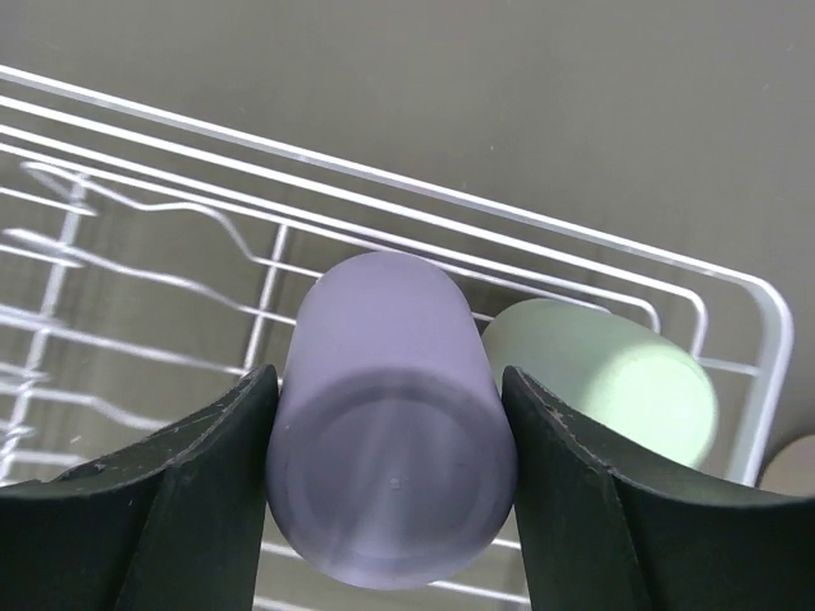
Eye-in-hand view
(1) Shove the lavender tumbler away from the mint-green cup: does it go right or left in this picture?
Solution: left
(2) If a spotlight sweeping sideways lit the lavender tumbler first and then the mint-green cup, which way was it moving, left or right?
Solution: right
(3) If both were the same real size, which would look bigger in the photo: the lavender tumbler or the mint-green cup?
Solution: the lavender tumbler
(4) To tow the rack seen at <80, 178> further from the centre of the photo, which side of it should the rope be tied to, right or left?
Solution: left
(5) With +z pointing forward from the camera, does the lavender tumbler have the greater z coordinate compared with the mint-green cup?
Solution: no
